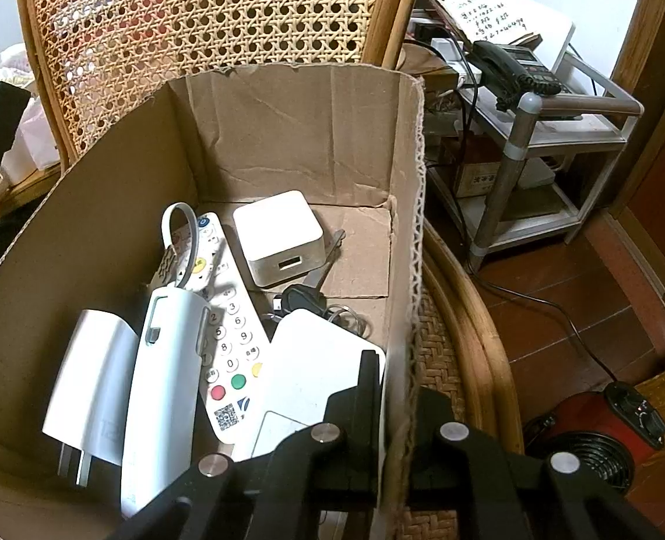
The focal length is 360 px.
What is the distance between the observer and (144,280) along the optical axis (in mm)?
204

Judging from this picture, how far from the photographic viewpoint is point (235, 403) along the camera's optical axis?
0.152 m

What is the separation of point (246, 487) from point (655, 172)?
102.4 cm

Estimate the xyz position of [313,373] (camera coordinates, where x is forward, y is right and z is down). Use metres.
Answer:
(0.144, -0.009, 0.042)

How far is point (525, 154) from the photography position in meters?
0.468

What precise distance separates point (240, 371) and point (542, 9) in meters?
0.872

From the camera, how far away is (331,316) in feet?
0.628

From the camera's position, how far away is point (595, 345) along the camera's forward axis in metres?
0.625

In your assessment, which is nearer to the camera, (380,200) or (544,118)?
(380,200)

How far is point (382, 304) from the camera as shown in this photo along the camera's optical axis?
0.200 meters

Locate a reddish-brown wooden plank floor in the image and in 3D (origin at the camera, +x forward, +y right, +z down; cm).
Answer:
(559, 325), at (66.3, 48.9, 12.3)

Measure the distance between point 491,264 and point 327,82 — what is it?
0.687 meters

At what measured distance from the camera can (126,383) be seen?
0.139 m

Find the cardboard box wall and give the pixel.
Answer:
[408, 261]

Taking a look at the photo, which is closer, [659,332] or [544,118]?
[544,118]

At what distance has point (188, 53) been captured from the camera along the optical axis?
24.3cm

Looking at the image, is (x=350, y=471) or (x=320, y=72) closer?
(x=350, y=471)

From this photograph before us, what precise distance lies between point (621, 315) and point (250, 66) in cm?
91.0

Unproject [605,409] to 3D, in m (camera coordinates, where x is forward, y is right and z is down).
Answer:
(0.372, 0.381, 0.204)
